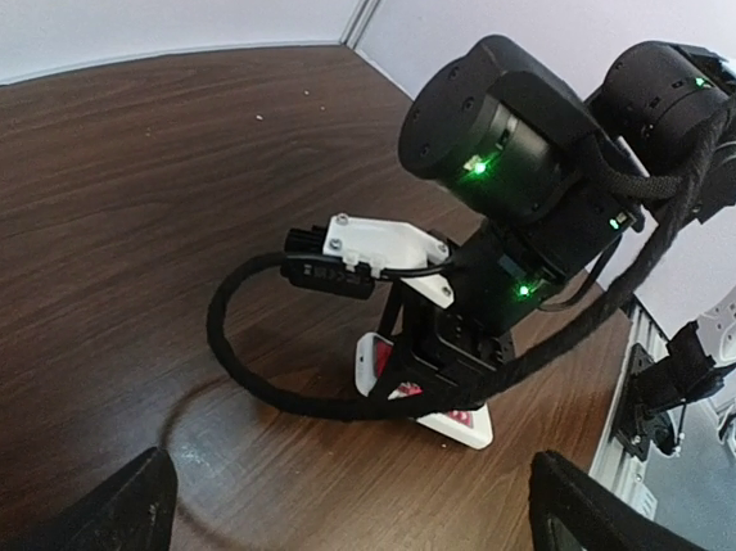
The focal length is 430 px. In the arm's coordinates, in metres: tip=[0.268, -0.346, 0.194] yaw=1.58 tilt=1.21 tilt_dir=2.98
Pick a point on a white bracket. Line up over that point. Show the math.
White bracket: at (382, 243)
Where the gripper would land: (225, 534)
Gap right in the image ~ 0.041 m
Gap up in the image ~ 0.140 m
Image right, in the arm's axes = (cos(yaw), sin(yaw)) = (cos(1.58), sin(1.58)) = (-0.009, 1.000)
Image up, in the arm's axes = (-sin(yaw), cos(yaw)) = (-1.000, -0.009)
Move = gap right * image right + gap up * image up = 0.041 * (-0.009, 1.000) + 0.140 * (-1.000, -0.009) = (-0.140, 0.040) m
New position = tip + move = (0.268, -0.346) + (-0.140, 0.040) = (0.128, -0.306) m
Distance to move = sqrt((-0.140)**2 + 0.040**2) = 0.146 m
Already lined up (within 0.02 m)? 0.146 >= 0.02, so no
